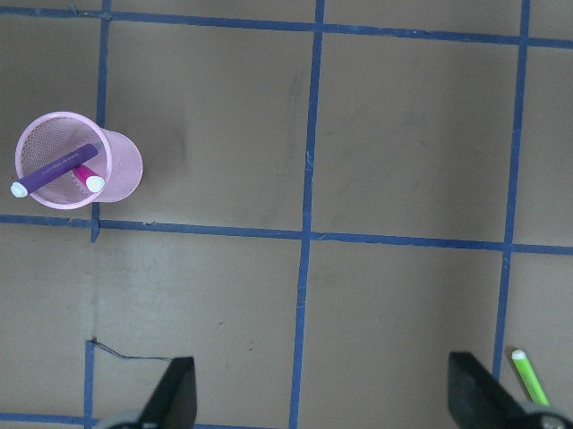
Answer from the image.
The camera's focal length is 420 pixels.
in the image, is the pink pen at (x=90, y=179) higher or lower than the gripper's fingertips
higher

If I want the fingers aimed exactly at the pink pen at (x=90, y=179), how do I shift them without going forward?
7.7 inches left; 2.6 inches up

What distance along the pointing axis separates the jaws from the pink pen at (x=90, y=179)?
9.2 inches

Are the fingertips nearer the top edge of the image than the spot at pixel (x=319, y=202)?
no

